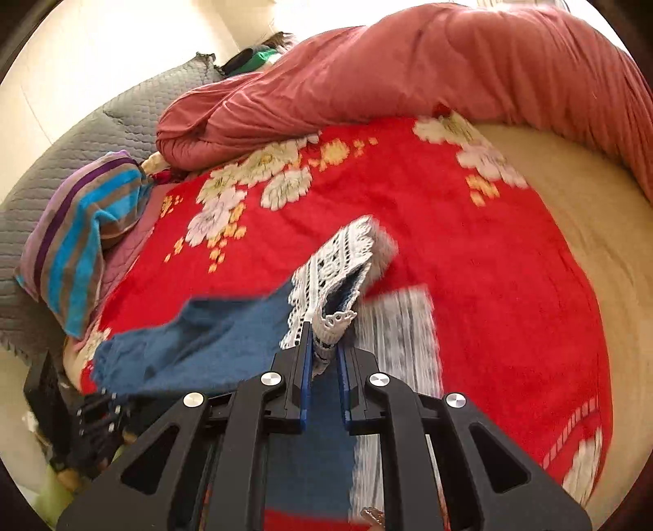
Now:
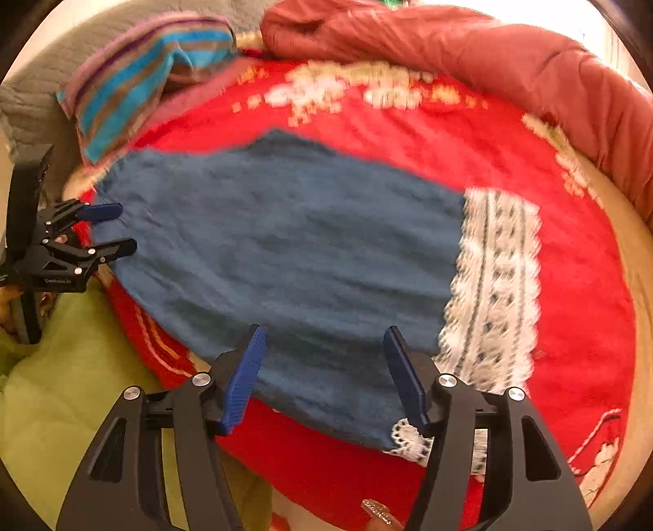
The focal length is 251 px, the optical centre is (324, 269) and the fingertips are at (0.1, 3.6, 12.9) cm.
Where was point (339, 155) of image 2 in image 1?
[250, 303]
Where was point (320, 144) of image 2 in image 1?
[233, 299]
